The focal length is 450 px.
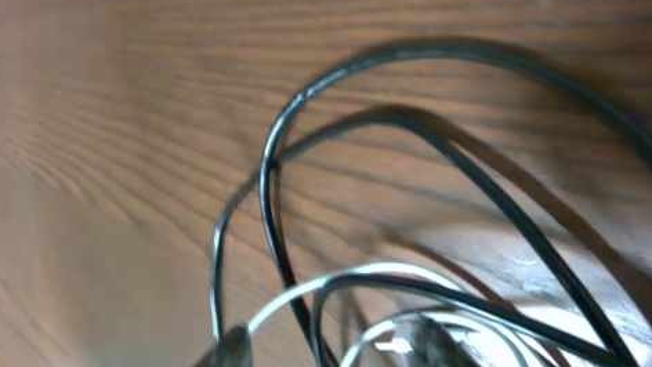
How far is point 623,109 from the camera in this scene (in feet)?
0.357

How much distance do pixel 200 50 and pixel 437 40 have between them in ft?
0.416

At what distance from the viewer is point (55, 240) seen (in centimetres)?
41.9

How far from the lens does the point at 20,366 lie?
24.60 inches

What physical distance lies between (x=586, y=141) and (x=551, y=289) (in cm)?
4.2

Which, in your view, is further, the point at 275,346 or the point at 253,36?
the point at 275,346

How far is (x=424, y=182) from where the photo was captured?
0.485 feet

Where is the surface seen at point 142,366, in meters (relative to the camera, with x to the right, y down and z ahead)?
(-0.137, 0.137, 0.326)

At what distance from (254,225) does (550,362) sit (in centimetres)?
13.3

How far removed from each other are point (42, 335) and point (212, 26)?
485mm

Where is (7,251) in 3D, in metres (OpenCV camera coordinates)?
(-0.409, 0.088, 0.563)

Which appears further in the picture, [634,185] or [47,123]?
[47,123]

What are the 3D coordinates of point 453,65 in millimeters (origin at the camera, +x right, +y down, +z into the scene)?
(38, -35, 136)

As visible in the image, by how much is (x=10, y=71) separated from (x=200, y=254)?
33.4 cm

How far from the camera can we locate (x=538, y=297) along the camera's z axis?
12.8cm

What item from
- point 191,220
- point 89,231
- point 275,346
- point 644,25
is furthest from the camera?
point 89,231

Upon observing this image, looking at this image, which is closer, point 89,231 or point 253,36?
point 253,36

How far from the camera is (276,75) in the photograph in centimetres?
18.7

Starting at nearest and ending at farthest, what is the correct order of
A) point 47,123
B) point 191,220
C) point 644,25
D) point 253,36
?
point 644,25 → point 253,36 → point 191,220 → point 47,123

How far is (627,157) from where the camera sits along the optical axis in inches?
4.32

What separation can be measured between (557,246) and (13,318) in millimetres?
718

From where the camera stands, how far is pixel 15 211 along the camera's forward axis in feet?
1.657

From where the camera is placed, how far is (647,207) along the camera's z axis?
108 millimetres
